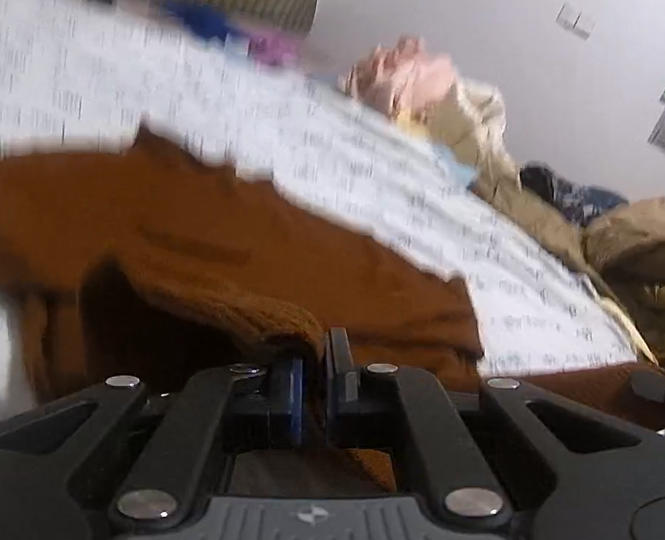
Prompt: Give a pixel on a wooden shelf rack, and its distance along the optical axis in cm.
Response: Not found

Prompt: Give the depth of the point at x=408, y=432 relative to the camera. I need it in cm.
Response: 8.2 cm

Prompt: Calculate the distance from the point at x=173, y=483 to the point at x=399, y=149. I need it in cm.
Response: 93.8 cm

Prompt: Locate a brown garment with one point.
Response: x=243, y=262

